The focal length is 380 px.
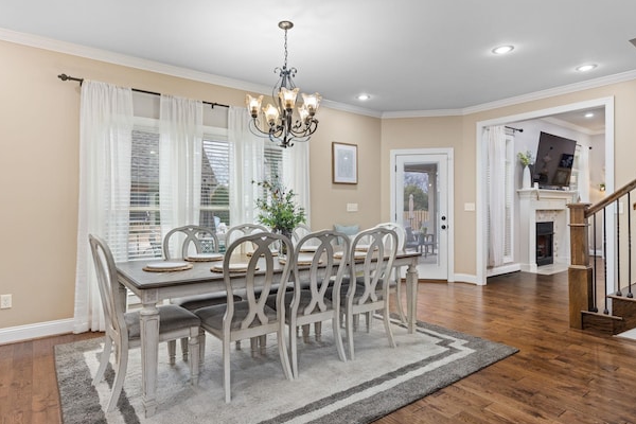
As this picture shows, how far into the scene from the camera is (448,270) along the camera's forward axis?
5.99 metres

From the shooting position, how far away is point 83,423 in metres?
1.97

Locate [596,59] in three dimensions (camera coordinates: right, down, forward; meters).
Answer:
(2.86, -1.56, 3.97)

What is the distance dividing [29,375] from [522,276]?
679 centimetres

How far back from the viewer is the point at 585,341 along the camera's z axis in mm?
3302

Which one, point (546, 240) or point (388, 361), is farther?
point (546, 240)

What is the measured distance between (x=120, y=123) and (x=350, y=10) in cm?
239

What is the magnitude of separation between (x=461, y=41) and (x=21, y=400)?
4.29 m

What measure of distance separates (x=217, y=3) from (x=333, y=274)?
2188mm

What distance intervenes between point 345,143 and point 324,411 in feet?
13.6

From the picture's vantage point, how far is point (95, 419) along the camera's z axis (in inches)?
79.4

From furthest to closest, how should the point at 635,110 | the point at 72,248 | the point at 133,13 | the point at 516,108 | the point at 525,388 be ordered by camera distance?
the point at 516,108, the point at 635,110, the point at 72,248, the point at 133,13, the point at 525,388

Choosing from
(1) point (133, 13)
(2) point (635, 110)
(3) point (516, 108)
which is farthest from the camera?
(3) point (516, 108)

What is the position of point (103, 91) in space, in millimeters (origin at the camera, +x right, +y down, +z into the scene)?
(-2044, -1144, 3596)

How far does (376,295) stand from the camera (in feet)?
10.3

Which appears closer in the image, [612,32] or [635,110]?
[612,32]

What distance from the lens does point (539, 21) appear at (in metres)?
3.16

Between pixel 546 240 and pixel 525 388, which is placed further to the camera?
pixel 546 240

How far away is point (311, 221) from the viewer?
524 centimetres

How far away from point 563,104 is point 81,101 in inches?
216

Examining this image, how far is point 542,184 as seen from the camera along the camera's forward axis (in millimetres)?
7302

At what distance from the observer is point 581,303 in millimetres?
3656

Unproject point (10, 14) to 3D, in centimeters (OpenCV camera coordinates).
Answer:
(-240, -154, 294)
